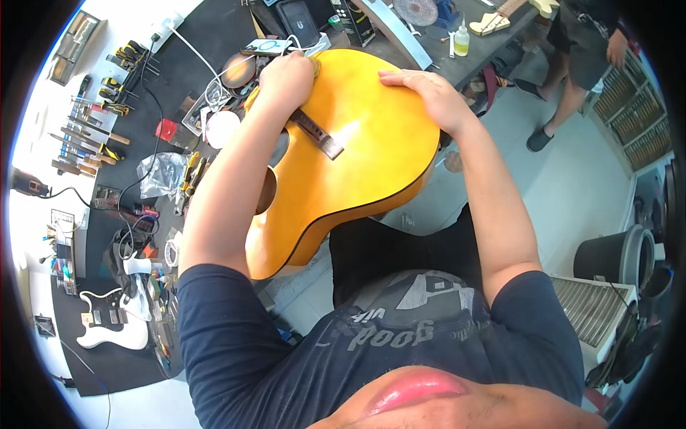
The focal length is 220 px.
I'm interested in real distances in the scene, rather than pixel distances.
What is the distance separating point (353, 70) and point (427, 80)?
16.2 centimetres

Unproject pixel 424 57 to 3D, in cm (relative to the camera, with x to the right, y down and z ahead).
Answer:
(17.7, -35.7, 38.4)

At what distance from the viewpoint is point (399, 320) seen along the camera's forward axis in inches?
10.65

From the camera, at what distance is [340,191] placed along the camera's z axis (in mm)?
329

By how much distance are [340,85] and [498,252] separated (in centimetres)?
38.8

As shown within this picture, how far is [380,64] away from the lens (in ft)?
1.072

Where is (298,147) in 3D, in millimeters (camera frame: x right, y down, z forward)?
(-82, -110, 353)

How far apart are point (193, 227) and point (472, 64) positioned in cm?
65.9

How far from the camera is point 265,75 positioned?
0.956 ft

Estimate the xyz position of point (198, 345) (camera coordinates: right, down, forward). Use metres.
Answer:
(-0.158, 0.141, 0.161)

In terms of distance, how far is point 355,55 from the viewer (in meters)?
0.347

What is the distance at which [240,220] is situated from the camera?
271 millimetres

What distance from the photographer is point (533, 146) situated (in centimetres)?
92.0

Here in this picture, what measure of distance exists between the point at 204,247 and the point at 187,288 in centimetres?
5.7

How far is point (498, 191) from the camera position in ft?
0.831

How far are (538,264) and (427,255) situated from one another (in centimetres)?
31.5

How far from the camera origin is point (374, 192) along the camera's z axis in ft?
1.027

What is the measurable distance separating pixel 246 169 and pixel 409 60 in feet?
1.381

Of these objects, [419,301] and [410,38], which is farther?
[410,38]
